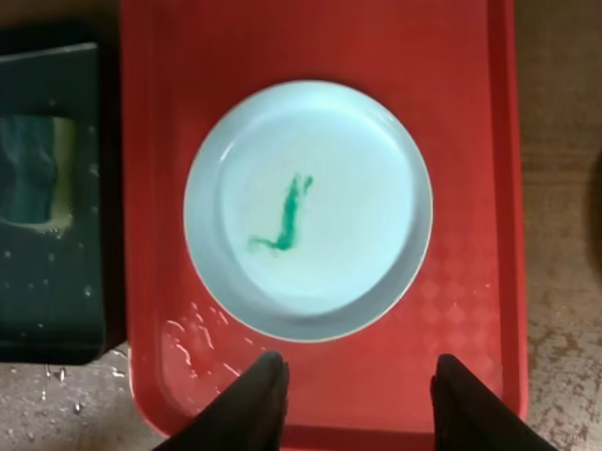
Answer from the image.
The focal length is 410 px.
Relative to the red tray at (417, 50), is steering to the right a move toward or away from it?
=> Toward.
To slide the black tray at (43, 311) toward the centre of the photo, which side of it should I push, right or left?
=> Left.
